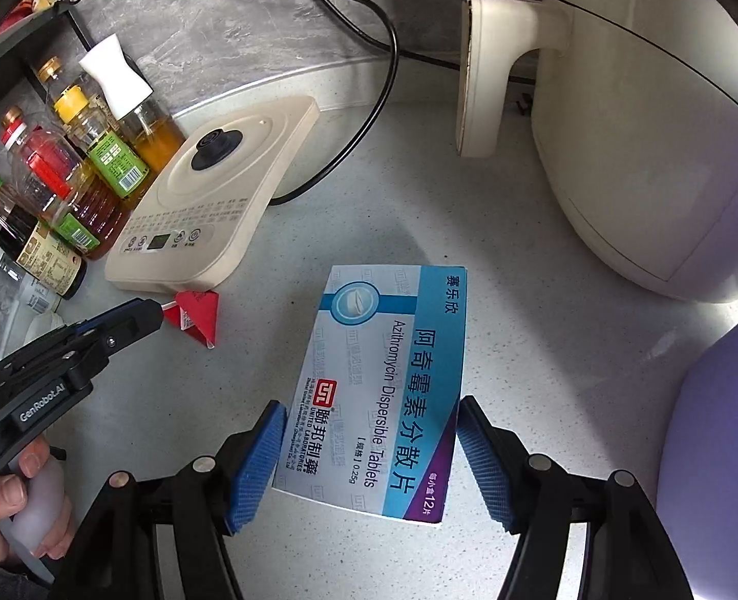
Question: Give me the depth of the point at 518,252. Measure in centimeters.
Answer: It's 16.9 centimeters away.

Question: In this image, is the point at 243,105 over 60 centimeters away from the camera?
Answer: no

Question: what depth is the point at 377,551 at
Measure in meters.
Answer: Roughly 0.111 meters from the viewpoint.

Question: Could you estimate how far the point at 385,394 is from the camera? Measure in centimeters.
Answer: 10.5 centimeters.

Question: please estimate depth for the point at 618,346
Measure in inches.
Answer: Depth: 5.1 inches.

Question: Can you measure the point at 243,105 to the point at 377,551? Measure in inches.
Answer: Roughly 16.1 inches in a straight line.

